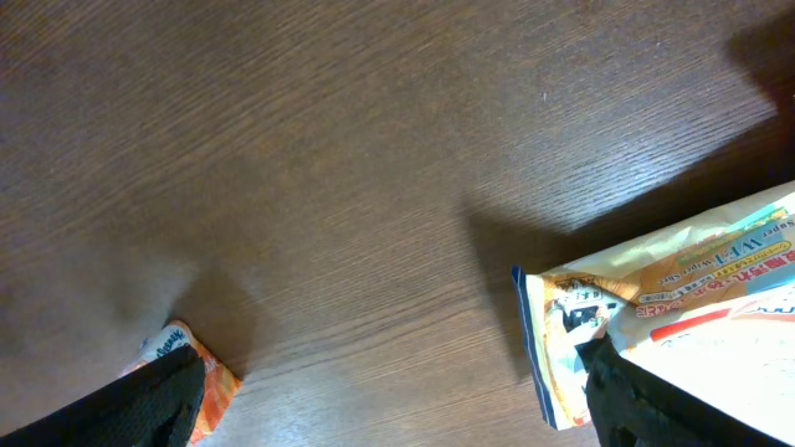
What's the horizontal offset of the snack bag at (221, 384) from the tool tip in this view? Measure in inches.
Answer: left by 5.3 in
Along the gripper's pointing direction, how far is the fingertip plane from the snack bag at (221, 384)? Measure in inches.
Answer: 6.3 in
